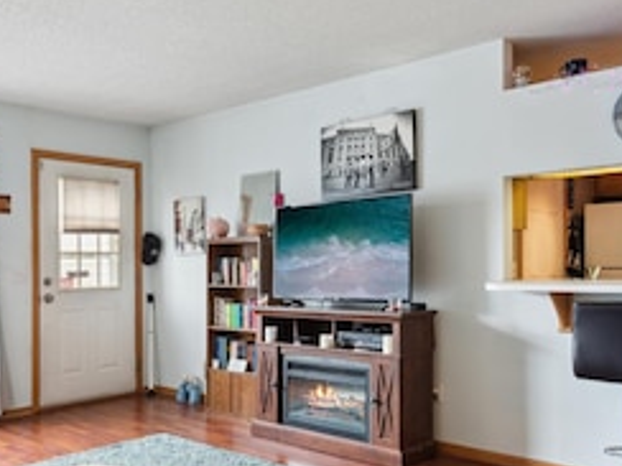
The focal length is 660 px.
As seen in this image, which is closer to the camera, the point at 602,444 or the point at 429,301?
the point at 602,444

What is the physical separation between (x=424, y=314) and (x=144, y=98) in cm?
268

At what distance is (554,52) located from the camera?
412 centimetres

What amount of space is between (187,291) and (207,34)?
102 inches

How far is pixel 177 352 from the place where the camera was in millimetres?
5727

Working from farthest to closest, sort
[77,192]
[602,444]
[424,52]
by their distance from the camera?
1. [77,192]
2. [424,52]
3. [602,444]

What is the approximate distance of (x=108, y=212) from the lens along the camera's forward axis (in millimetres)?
5796

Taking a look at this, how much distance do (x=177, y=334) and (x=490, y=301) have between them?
9.65 ft

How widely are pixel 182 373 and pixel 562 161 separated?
11.8 ft

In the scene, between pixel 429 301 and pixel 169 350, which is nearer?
pixel 429 301

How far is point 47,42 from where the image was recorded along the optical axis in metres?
3.74

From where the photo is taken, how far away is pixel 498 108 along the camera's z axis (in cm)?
393

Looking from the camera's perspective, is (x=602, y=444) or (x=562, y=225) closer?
(x=602, y=444)

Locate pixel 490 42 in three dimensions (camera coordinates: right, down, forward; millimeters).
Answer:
(1032, -1087, 3947)

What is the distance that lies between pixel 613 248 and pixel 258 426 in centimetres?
279

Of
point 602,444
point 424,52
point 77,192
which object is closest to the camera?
point 602,444

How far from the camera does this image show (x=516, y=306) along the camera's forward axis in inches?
149

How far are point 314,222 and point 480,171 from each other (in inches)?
44.0

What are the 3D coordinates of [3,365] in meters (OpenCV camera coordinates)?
(-2.38, 1.04, 4.91)

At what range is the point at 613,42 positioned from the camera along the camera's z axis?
393 centimetres

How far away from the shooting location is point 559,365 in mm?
3620

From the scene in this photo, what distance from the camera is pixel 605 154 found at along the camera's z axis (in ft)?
11.6

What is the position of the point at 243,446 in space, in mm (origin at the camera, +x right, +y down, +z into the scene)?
(-440, 1387, 4100)
